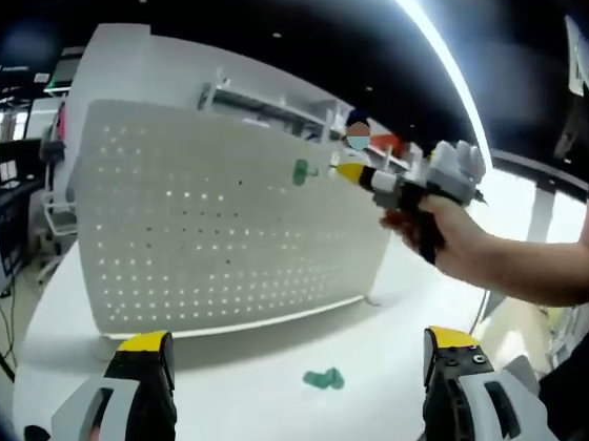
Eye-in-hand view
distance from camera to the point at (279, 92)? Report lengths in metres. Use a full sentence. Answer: Relative to the camera, the point at (279, 92) sits at a depth of 2.816 m.
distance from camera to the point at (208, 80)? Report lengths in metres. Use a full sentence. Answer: Relative to the camera, the point at (208, 80) sits at a depth of 2.226 m.
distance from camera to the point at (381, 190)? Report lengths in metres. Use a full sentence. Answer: Relative to the camera, the point at (381, 190) sits at a depth of 0.247 m.
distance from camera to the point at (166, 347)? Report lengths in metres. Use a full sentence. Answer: Relative to the camera, the point at (166, 347) sits at a depth of 0.082 m.
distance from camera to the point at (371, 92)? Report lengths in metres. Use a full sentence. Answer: Relative to the camera, the point at (371, 92) sits at a depth of 3.031 m.
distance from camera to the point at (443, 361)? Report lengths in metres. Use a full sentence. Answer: Relative to the camera, the point at (443, 361) sits at a depth of 0.061 m.
